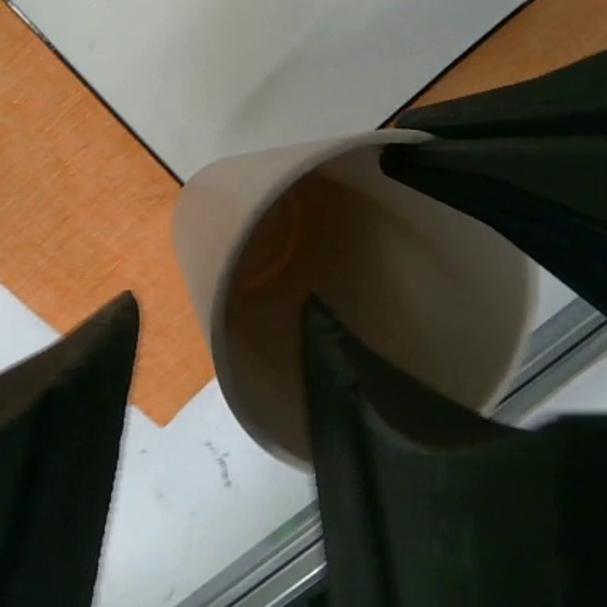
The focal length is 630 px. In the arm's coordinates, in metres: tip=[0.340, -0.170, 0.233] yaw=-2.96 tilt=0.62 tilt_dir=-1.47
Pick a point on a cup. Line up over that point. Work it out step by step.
Cup: pixel (281, 225)
Where the gripper would land: (215, 301)
Offset right in the image ≈ 0.030 m
Offset up in the image ≈ -0.015 m (measured parallel to the ground, though from here the point appears above the landing spot)
Image right, in the arm's axes = (cos(yaw), sin(yaw)) = (cos(-2.96), sin(-2.96)) = (-0.984, -0.181)
Image up, in the arm's axes = (-sin(yaw), cos(yaw)) = (0.181, -0.984)
Move = offset right · image right + offset up · image up = 0.030 · (-0.984, -0.181) + (-0.015) · (0.181, -0.984) = (-0.032, 0.009) m
Goal = tip + move = (0.340, -0.170) + (-0.032, 0.009) = (0.308, -0.161) m
Length of the move = √((-0.032)² + 0.009²) = 0.033 m
Already lined up (within 0.02 m)? 0.033 ≥ 0.02, so no
